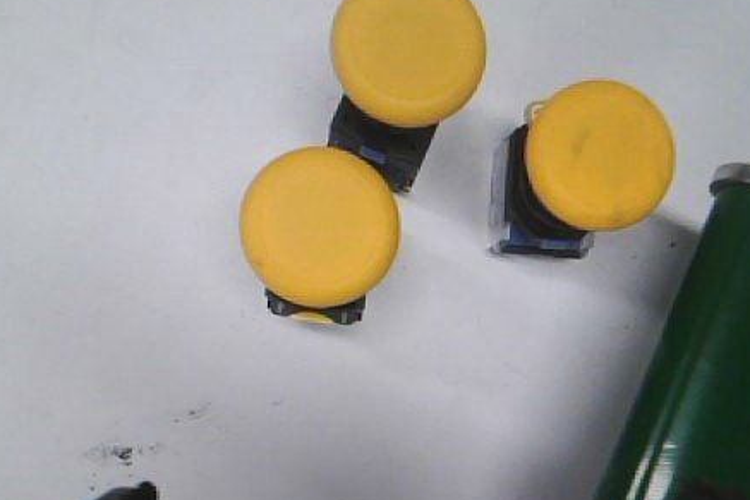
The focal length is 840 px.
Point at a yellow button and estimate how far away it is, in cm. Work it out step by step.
Position in the image: (407, 30)
Endpoints: (333, 50), (484, 50)
Apparent span = 484 - 333 = 151 px
Real span ≈ 3.7 cm
Depth = focal length × real span / apparent span = 840 × 3.7 / 151 = 20.6 cm
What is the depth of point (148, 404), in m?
0.27
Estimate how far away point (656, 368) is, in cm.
22.2
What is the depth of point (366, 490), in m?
0.28
